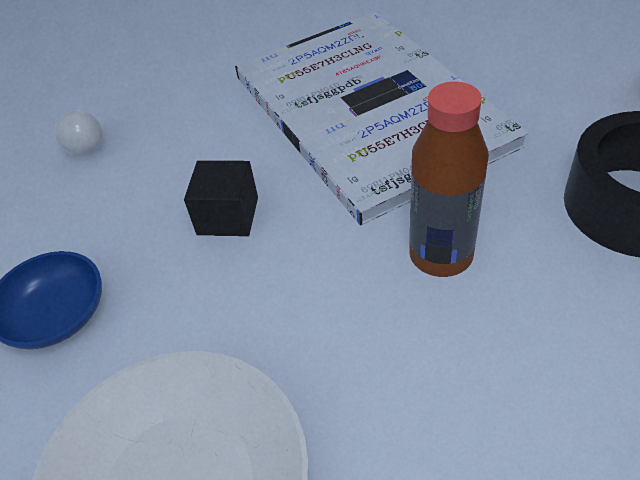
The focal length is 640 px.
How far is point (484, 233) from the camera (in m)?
0.476
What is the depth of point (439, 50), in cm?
63.4
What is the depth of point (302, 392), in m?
0.404
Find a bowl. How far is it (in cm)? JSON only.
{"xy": [48, 299], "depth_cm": 46.6}
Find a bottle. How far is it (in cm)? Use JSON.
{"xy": [447, 181], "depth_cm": 38.2}
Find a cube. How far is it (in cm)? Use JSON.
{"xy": [222, 198], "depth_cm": 46.4}
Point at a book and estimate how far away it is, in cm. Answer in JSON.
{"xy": [361, 109], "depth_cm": 56.1}
